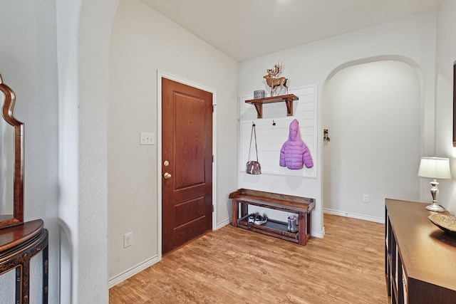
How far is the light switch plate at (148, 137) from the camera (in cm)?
209.0
